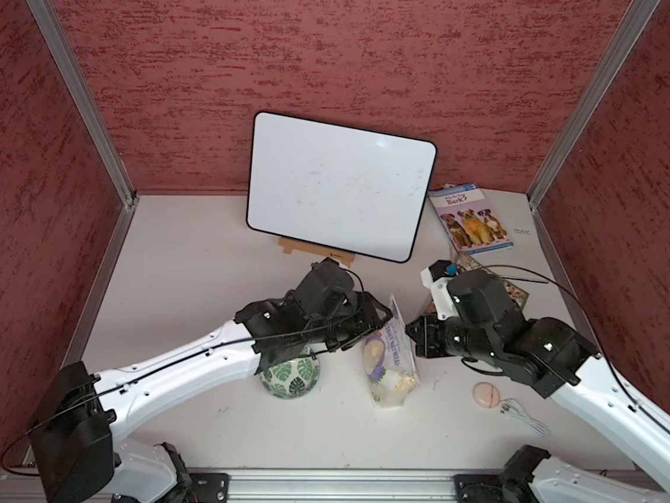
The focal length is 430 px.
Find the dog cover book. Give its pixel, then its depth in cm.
(473, 227), 113.1 cm
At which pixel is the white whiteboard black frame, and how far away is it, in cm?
(357, 194), 97.5 cm
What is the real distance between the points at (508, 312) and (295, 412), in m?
0.494
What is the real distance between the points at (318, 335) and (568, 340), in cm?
31.4
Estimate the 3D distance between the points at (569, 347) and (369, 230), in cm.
53.6
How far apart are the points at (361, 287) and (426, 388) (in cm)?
41.3
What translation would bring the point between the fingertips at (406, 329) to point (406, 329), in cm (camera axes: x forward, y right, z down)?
-0.7, -0.2, -0.1
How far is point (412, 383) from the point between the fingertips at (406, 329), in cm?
11.6
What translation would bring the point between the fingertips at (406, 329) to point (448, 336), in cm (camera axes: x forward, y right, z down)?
-11.9, 3.4, -1.5
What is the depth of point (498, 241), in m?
1.102
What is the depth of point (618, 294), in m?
0.933
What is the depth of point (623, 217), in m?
0.922
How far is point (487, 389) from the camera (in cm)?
87.2
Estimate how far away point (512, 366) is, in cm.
50.5
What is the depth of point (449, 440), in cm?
82.1
